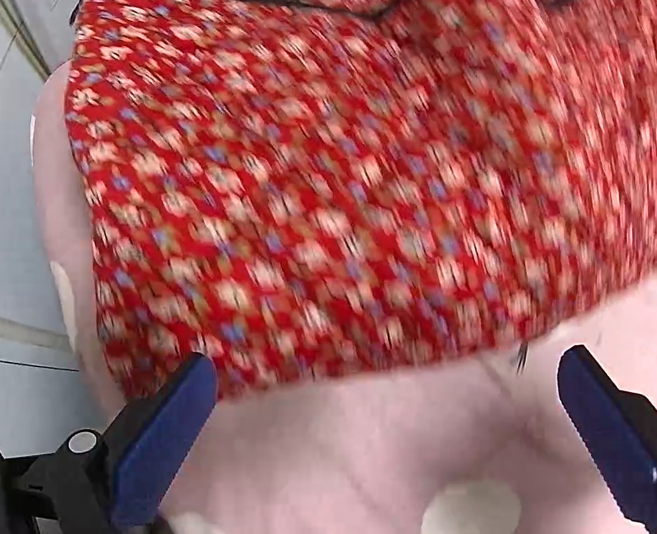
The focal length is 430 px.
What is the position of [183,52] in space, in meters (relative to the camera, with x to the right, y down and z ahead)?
(-0.082, -0.111, 0.198)

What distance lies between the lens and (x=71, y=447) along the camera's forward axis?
70mm

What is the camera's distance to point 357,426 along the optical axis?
25.1cm

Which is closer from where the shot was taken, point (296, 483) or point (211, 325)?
point (211, 325)

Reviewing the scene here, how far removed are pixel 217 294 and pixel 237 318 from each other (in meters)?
0.013

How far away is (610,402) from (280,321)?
12.7 centimetres

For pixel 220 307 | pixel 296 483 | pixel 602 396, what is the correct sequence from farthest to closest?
pixel 296 483 → pixel 220 307 → pixel 602 396

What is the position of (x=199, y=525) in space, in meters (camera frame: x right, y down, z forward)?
(-0.088, 0.167, 0.229)

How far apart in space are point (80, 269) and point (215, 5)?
0.194 m

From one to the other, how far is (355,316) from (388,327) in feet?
0.055

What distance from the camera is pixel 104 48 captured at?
17.4 centimetres

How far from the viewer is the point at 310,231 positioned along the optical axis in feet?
0.575

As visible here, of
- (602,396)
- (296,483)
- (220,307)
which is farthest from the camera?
(296,483)

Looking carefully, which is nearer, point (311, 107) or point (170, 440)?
point (170, 440)

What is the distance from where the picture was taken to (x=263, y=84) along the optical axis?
0.658 ft

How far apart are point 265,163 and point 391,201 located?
0.059 metres

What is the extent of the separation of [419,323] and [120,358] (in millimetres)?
135

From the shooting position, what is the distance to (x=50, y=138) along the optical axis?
11.71 inches

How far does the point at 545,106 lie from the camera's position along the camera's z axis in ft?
0.593

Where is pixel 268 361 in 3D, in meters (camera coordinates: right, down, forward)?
(-0.026, 0.040, 0.177)

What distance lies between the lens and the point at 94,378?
0.250 metres

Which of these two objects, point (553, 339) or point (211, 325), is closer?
point (211, 325)

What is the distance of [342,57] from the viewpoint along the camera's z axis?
21.3 cm
